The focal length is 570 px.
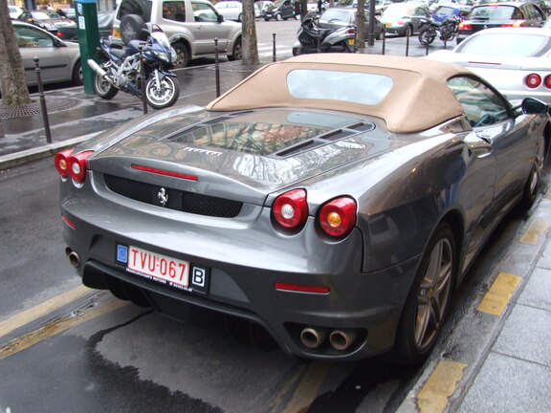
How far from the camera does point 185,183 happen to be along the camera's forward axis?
2.68 meters

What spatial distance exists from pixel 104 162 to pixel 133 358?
1066 mm

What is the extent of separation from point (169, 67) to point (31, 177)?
4306 mm

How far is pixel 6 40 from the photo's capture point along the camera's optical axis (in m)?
9.30

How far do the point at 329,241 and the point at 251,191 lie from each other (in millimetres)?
412

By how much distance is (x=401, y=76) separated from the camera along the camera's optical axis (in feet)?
12.2

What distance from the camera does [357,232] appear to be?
2408 millimetres

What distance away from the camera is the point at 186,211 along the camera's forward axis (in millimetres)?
2703

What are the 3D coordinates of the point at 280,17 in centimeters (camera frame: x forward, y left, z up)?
(4454, -40, 1464)

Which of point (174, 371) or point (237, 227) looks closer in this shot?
point (237, 227)

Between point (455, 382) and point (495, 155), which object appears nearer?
point (455, 382)

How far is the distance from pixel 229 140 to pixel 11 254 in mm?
2395

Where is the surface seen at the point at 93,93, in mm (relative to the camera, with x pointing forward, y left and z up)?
(11275, 3594, 2235)

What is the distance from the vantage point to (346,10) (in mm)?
22638

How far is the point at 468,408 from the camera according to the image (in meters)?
2.68

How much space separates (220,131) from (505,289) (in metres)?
2.17

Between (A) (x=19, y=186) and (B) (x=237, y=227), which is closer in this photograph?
(B) (x=237, y=227)

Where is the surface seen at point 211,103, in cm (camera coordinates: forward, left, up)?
(416, 46, 75)

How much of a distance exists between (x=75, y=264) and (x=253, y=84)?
1828mm

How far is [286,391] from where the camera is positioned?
113 inches

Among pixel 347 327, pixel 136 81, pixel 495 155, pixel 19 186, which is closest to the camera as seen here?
pixel 347 327

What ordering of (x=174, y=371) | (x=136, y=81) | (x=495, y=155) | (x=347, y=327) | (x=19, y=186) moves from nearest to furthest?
(x=347, y=327), (x=174, y=371), (x=495, y=155), (x=19, y=186), (x=136, y=81)

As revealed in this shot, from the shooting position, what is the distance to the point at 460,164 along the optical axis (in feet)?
10.4
